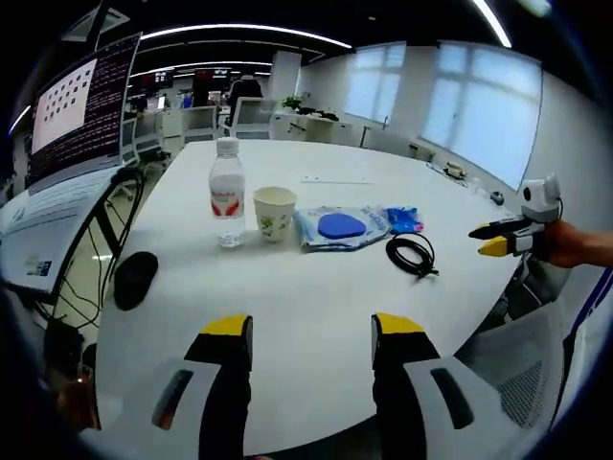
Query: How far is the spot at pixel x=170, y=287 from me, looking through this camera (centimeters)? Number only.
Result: 22.8
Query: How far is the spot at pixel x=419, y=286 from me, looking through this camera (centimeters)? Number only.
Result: 31.8
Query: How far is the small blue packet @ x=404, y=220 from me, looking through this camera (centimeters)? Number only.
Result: 49.5
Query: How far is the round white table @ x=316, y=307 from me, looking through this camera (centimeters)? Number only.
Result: 26.0
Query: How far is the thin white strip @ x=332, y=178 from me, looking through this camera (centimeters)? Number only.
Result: 67.1
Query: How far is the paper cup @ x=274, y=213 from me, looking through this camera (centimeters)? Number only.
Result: 31.3
